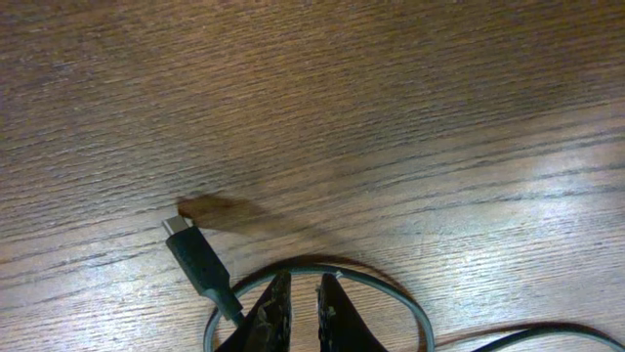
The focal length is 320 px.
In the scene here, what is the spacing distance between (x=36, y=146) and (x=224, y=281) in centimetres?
7.8

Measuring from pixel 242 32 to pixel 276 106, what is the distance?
0.080ft

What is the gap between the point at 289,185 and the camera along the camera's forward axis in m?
0.12

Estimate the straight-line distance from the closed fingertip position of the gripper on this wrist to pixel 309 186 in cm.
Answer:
3.7

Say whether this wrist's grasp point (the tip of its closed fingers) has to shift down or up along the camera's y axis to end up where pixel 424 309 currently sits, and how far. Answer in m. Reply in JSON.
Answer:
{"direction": "down", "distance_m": 0.027}

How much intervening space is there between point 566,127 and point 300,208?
103mm

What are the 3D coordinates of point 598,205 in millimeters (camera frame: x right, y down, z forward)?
(117, 12, 129)

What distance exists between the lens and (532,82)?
10.9cm

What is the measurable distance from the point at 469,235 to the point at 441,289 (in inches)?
1.14

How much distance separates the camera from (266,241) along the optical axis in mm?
125

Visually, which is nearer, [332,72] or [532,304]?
[332,72]

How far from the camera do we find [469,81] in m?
0.11

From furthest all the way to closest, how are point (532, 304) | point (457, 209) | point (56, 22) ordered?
point (532, 304) > point (457, 209) > point (56, 22)

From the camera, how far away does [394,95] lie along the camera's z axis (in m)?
0.11

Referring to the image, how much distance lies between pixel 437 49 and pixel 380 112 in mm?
27

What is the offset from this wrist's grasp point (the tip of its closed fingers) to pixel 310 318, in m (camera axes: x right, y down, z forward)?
(0.000, 0.029, 0.046)

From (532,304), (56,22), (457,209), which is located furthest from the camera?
(532,304)

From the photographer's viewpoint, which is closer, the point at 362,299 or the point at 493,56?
the point at 493,56

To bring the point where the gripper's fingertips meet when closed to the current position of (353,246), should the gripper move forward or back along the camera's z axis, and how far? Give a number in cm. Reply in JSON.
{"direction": "forward", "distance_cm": 3.3}

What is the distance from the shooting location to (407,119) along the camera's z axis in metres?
0.11

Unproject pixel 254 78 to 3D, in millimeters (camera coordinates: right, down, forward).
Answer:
(-19, -32, 103)

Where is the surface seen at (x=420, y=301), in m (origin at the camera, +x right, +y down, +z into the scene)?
(0.048, 0.056, 0.142)

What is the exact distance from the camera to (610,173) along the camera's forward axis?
0.12m

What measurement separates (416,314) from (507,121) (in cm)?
9.0

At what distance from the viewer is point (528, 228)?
0.429 ft

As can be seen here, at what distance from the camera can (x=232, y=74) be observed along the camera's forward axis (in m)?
0.10

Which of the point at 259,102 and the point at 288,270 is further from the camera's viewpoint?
the point at 288,270
